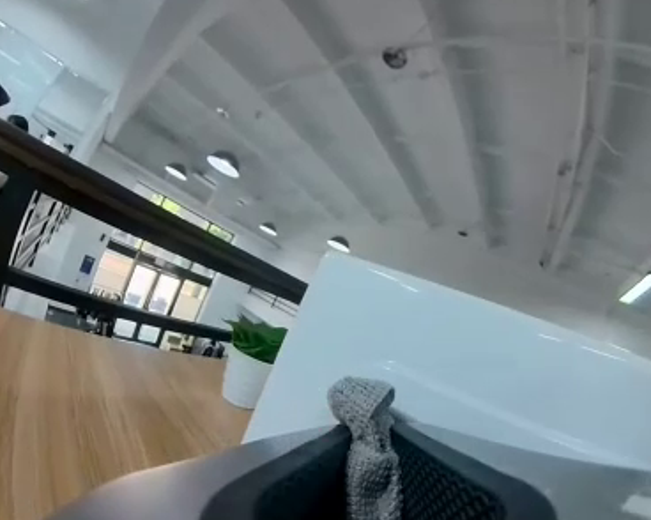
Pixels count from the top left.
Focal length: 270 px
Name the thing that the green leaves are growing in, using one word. Pot
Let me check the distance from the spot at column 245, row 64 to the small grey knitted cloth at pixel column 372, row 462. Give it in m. Approx. 5.09 metres
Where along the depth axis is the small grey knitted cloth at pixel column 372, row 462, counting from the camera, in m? Approx. 0.08 metres
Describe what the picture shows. A tilted view of a bright indoor space shows a grey knitted cloth at a dark gripper, a glossy white panel, a wooden surface with a potted plant, dark railings and a white beamed ceiling.
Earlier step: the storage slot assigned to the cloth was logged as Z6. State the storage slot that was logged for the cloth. The storage slot logged for the cloth was Z6.
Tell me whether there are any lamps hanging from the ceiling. Yes, several lamps hang from the ceiling.
